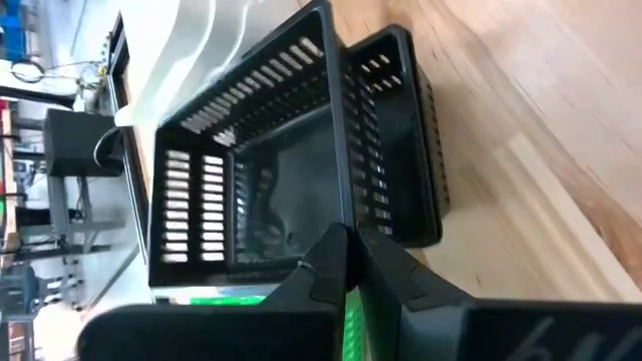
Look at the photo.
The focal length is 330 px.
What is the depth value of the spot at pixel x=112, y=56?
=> 620 millimetres
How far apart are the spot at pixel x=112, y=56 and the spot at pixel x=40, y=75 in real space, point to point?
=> 4223 millimetres
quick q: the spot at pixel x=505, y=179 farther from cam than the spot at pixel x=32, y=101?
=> no
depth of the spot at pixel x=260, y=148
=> 234 millimetres
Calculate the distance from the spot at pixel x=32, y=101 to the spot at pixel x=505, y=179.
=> 4592 millimetres
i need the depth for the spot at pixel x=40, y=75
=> 3637 millimetres
